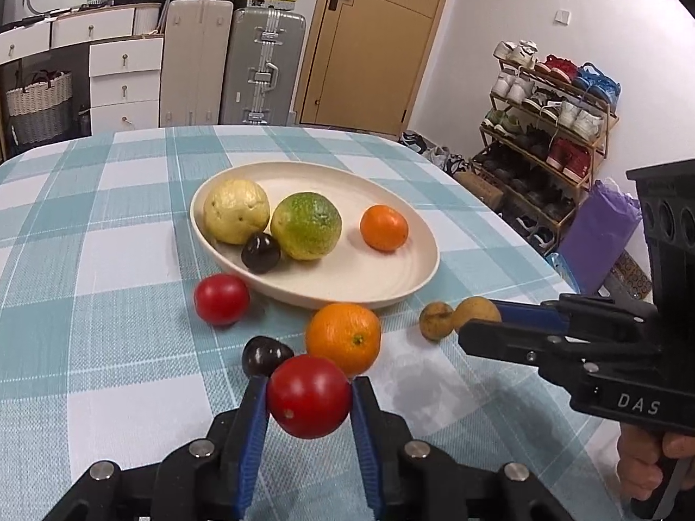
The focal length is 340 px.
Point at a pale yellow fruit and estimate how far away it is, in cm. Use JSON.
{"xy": [236, 211], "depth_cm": 20.7}
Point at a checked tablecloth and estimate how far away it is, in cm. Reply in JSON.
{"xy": [47, 263], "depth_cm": 19.4}
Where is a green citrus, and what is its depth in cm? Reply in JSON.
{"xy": [308, 226], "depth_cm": 20.9}
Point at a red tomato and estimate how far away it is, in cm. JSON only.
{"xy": [309, 396], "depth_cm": 10.5}
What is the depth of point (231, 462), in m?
0.08
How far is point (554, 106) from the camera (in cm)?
103.4
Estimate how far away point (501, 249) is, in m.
0.35
